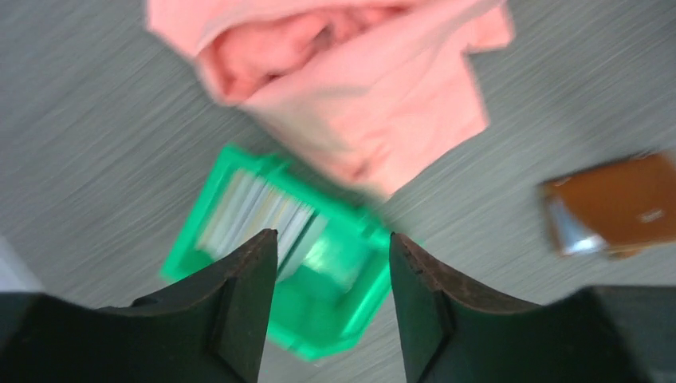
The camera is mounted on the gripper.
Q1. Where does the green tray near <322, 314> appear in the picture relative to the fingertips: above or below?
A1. In the picture, the green tray near <322, 314> is below the fingertips.

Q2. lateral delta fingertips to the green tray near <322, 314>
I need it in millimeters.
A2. Roughly 12 mm to the left for the green tray near <322, 314>.

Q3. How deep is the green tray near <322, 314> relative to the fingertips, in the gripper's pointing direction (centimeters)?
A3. 4.0 cm or so.

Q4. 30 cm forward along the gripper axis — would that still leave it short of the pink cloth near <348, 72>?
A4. no

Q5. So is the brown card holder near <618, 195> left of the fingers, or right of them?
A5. Going by the photo, right.

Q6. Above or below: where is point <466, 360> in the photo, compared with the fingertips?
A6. In the photo, point <466, 360> is below the fingertips.

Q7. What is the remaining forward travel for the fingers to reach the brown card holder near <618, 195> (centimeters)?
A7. It's 10.4 cm.

